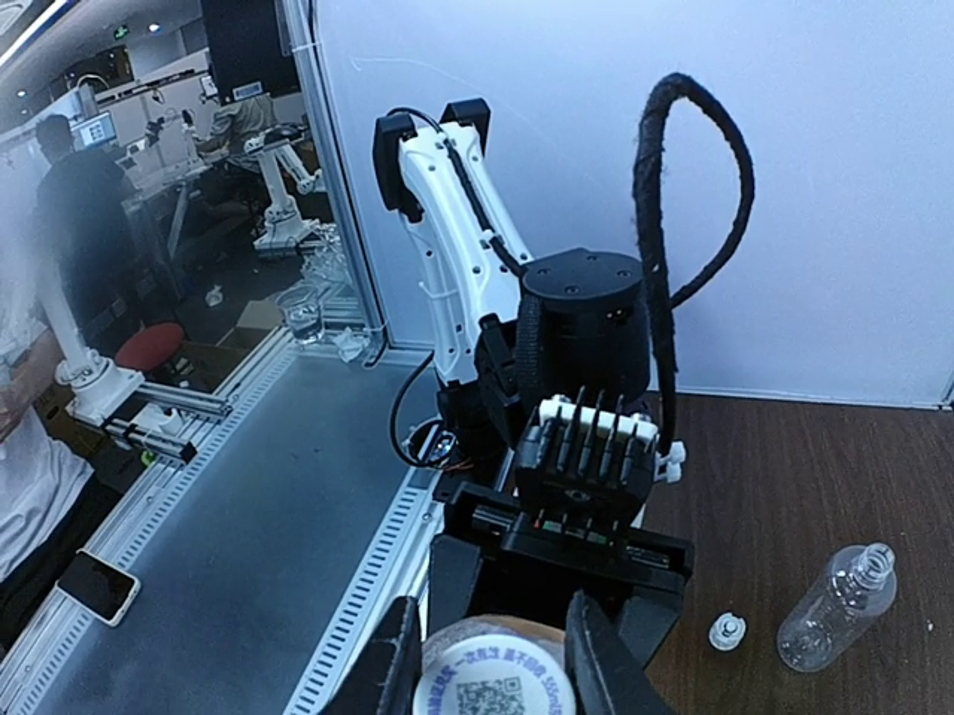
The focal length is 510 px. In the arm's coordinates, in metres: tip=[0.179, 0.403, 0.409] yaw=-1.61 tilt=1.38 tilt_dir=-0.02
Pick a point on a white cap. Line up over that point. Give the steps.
White cap: pixel (488, 674)
Spot straight below the gripper: (492, 625)
Gap right in the picture ≈ -0.001 m
Gap up in the picture ≈ -0.012 m
Picture right, in the arm's axes = (cos(yaw), sin(yaw)) = (cos(-1.61), sin(-1.61)) = (-0.039, -0.999)
Picture up, in the arm's axes = (-sin(yaw), cos(yaw)) = (0.999, -0.039)
Move = gap right · picture right + gap up · picture up = -0.001 · (-0.039, -0.999) + (-0.012) · (0.999, -0.039) = (-0.012, 0.001) m
Goal = tip + move = (0.179, 0.403) + (-0.012, 0.001) = (0.167, 0.404) m
Length of the move = √((-0.012)² + 0.001²) = 0.012 m
Lined up to begin with (within 0.02 m)? 0.012 < 0.02, so yes
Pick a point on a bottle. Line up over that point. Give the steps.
Bottle: pixel (856, 587)
Spot straight below the gripper: (492, 625)
Gap right in the picture ≈ 0.255 m
Gap up in the picture ≈ 0.089 m
Picture right, in the arm's axes = (cos(yaw), sin(yaw)) = (cos(-1.61), sin(-1.61)) = (-0.039, -0.999)
Picture up, in the arm's axes = (-sin(yaw), cos(yaw)) = (0.999, -0.039)
Move = gap right · picture right + gap up · picture up = 0.255 · (-0.039, -0.999) + 0.089 · (0.999, -0.039) = (0.079, -0.258) m
Goal = tip + move = (0.179, 0.403) + (0.079, -0.258) = (0.258, 0.145) m
Length of the move = √(0.079² + (-0.258)²) = 0.270 m
Lined up to begin with (within 0.02 m)? 0.270 ≥ 0.02, so no
